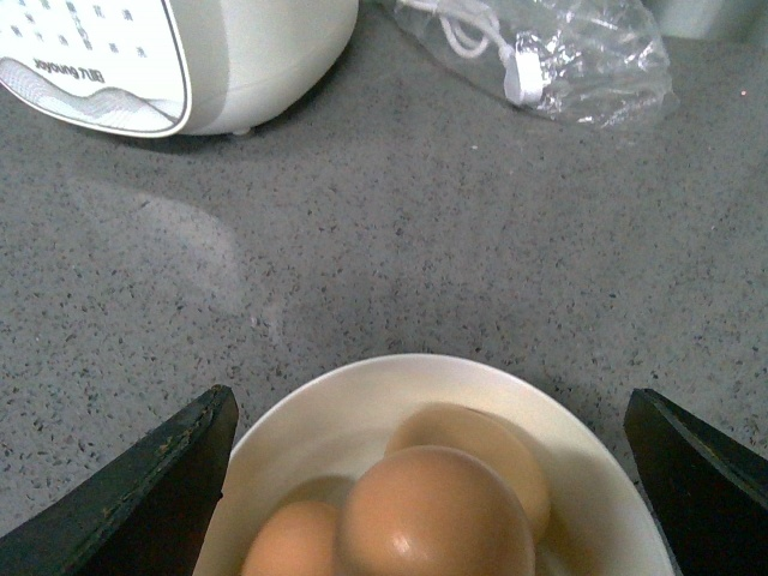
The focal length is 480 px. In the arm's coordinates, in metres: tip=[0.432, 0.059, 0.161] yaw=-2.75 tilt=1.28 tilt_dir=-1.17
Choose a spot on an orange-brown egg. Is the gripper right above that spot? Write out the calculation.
Orange-brown egg: at (427, 513)
Going straight down, the gripper lands at: (416, 527)
Gap right in the image ≈ 0.000 m
Gap up in the image ≈ -0.024 m (measured parallel to the ground, though from here the point appears above the landing spot)
Image right, in the arm's axes = (cos(yaw), sin(yaw)) = (cos(-2.75), sin(-2.75)) = (-0.924, -0.382)
Image up, in the arm's axes = (-sin(yaw), cos(yaw)) = (0.382, -0.924)
Move = gap right * image right + gap up * image up = 0.000 * (-0.924, -0.382) + (-0.024) * (0.382, -0.924) = (-0.009, 0.022) m
New position = tip + move = (0.432, 0.059) + (-0.009, 0.022) = (0.423, 0.081) m
Distance to move = sqrt((-0.009)^2 + 0.022^2) = 0.024 m
Lined up (within 0.02 m)? 0.024 >= 0.02, so no
